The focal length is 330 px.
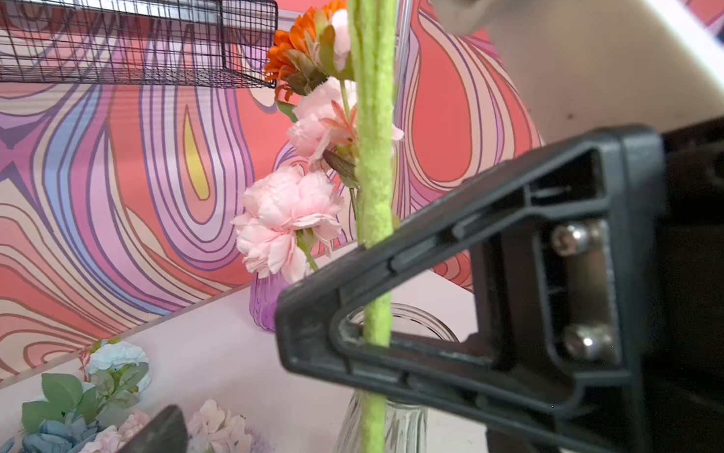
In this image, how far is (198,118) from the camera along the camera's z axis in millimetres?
534

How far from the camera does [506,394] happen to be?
0.247 ft

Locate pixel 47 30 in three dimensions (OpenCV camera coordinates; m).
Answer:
(-0.384, -0.222, 0.379)

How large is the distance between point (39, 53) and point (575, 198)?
570mm

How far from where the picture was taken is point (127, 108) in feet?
1.515

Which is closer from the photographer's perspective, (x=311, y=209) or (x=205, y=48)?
(x=311, y=209)

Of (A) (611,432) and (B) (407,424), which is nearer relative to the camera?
(A) (611,432)

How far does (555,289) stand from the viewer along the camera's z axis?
3.11 inches

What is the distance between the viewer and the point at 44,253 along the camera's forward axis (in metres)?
0.434

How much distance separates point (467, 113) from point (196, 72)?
0.510 m

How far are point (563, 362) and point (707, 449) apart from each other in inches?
0.91

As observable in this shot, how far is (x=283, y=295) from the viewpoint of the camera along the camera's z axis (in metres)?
0.083

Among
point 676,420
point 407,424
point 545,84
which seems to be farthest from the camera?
point 407,424

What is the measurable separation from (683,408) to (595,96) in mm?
72

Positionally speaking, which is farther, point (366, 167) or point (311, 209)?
point (311, 209)

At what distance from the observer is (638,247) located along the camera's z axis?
7.2 cm

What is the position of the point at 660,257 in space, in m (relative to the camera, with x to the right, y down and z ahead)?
(0.062, 0.006, 0.074)

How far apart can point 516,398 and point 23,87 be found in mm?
577

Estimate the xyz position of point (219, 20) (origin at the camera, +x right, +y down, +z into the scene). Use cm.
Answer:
(-20.7, -27.6, 46.9)

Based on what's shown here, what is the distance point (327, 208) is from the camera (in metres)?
0.207

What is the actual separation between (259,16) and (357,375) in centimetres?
57.9

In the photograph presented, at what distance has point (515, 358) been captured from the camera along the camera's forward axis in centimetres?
8.9

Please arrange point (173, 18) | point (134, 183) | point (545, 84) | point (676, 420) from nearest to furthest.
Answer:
point (676, 420) < point (545, 84) < point (173, 18) < point (134, 183)
